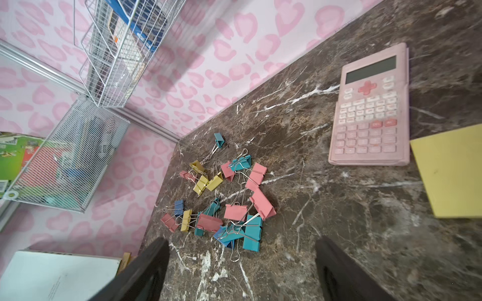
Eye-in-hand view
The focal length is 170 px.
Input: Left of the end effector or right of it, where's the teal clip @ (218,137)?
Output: left
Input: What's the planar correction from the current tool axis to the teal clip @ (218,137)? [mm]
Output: left 67 mm, down 107 mm
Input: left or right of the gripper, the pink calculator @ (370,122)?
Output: right
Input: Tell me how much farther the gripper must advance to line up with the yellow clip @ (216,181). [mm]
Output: 296 mm
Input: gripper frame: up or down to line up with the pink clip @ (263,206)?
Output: down
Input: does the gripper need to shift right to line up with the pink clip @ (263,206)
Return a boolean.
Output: true
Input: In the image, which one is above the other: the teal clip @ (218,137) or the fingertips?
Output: the teal clip @ (218,137)
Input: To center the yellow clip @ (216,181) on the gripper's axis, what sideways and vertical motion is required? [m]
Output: left 0.061 m, down 0.173 m
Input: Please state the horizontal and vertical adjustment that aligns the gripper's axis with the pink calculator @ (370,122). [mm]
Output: right 167 mm, up 21 mm
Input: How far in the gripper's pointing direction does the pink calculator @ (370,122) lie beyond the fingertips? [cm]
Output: 14.8 cm
